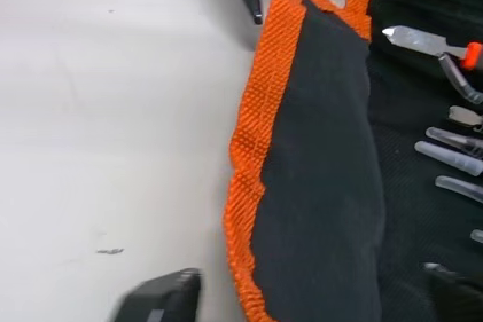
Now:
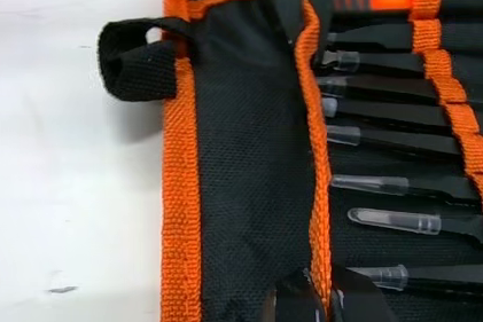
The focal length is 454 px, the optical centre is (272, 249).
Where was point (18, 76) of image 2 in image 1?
[51, 40]
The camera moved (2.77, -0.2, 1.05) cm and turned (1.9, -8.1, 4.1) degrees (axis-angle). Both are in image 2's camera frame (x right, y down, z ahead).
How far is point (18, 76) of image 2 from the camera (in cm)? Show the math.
Same point in image 1: (51, 40)
Lens distortion: small
Corrected for the turn = (51, 40) rotated by (-1.9, 8.1, -4.1) degrees = (116, 82)
Parallax in x = 116 - 18 = 98 px
Pixels from centre = 116 - 272 = -156 px
Depth = (focal length · move right - pixels from centre · move ahead) / parallax = (454 · 2.77 - (-156) · 1.05) / 98 = (1257.58 - (-163.8)) / 98 = 1421.38 / 98 = 14.5 cm
